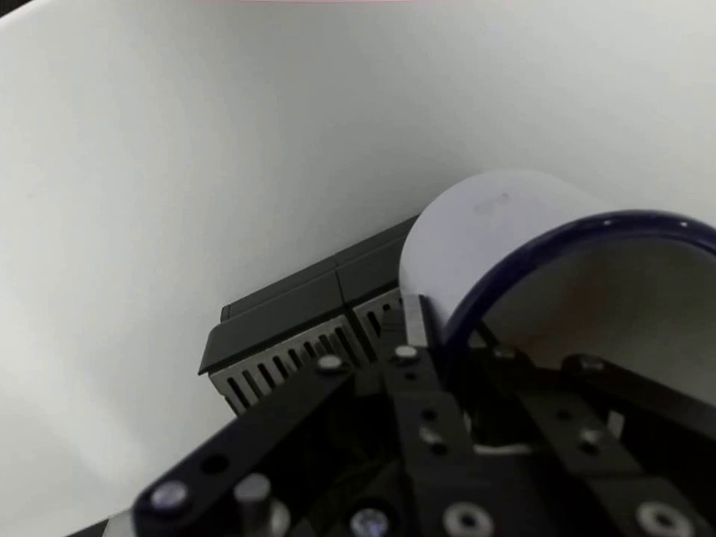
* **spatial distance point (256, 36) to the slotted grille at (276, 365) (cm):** 15.6
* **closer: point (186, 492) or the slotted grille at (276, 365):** point (186, 492)
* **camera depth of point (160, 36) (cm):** 23.7
